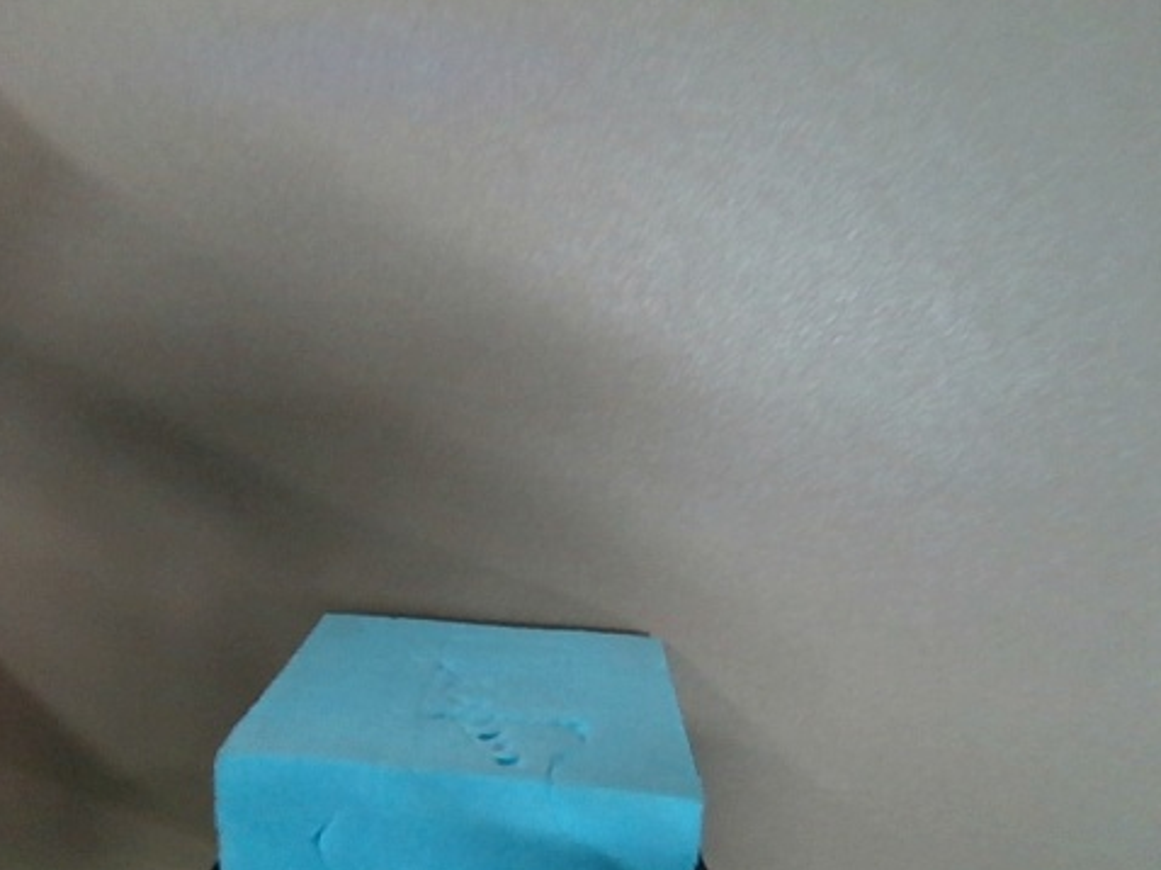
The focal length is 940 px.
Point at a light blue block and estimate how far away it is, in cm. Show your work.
Location: (462, 803)
Endpoints: (222, 845), (698, 845)
Size in pixels = 698 - 222 = 476 px
Physical size ~ 6.0 cm
Depth = focal length * physical size / size in pixels = 940 * 6.0 / 476 = 11.8 cm
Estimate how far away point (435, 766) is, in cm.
11.8
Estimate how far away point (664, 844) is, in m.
0.118
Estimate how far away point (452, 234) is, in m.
0.157
